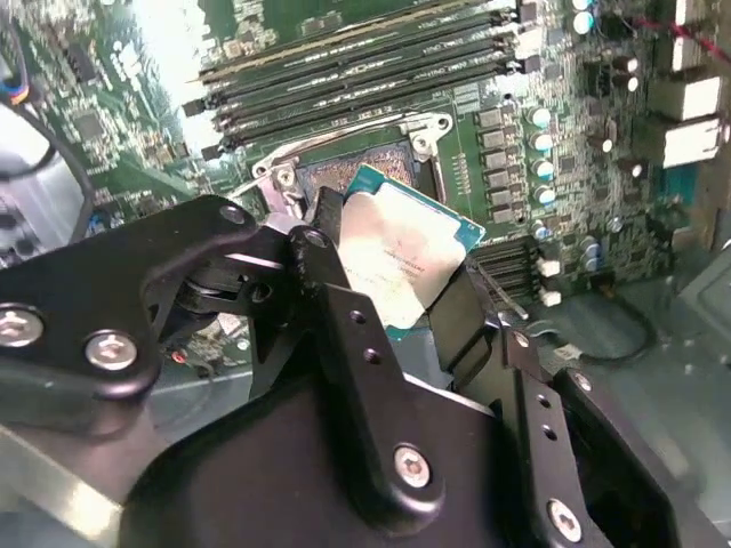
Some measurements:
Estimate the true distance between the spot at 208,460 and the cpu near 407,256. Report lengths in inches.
3.9in
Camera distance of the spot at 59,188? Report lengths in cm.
25.2cm
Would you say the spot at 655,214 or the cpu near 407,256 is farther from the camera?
The spot at 655,214
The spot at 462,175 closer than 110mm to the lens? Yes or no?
No
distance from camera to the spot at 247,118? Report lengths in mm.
218mm
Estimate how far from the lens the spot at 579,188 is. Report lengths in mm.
239mm
